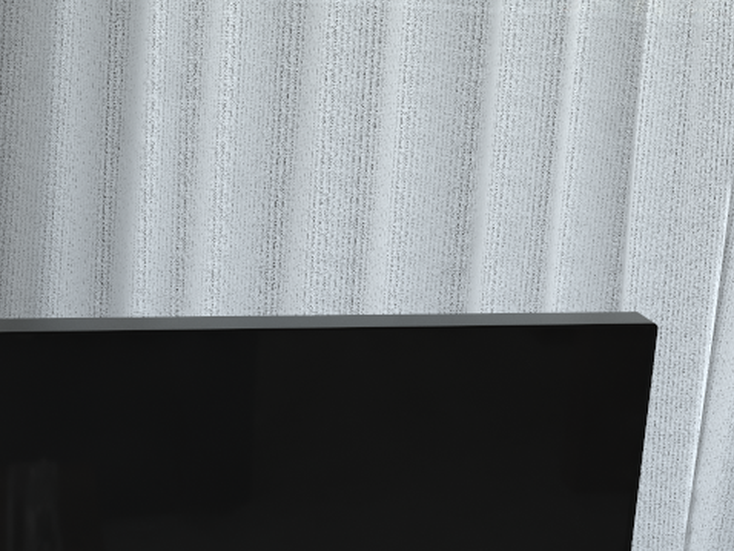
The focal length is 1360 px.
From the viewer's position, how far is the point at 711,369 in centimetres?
213

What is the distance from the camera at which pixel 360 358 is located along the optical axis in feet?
1.77

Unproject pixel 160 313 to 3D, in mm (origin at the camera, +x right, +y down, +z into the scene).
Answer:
(-287, 53, 1893)

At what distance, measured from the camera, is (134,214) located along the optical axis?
1.87m

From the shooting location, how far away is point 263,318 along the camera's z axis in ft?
1.77

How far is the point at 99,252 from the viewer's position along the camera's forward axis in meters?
1.80

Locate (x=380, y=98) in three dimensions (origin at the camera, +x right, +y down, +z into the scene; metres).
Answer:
(0.02, -0.25, 1.88)

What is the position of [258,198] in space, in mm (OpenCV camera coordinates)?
(-148, -106, 1866)

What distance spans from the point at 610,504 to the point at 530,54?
1426 millimetres

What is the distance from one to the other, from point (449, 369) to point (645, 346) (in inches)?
3.4

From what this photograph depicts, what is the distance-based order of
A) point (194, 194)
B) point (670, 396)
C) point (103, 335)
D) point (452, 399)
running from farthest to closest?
point (670, 396), point (194, 194), point (452, 399), point (103, 335)

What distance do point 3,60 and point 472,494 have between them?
1.33 m

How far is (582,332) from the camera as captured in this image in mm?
562

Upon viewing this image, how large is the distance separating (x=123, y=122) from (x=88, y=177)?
91 millimetres

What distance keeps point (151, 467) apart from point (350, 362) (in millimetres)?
88

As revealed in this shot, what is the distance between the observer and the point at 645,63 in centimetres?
201

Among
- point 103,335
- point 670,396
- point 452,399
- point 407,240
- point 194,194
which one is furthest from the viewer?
point 670,396

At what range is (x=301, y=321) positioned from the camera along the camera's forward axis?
1.76 feet

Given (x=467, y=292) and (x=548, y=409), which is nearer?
(x=548, y=409)

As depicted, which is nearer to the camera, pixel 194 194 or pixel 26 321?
pixel 26 321

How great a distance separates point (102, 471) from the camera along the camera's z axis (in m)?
0.53

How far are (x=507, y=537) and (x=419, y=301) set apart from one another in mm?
1414

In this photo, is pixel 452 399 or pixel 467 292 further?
pixel 467 292
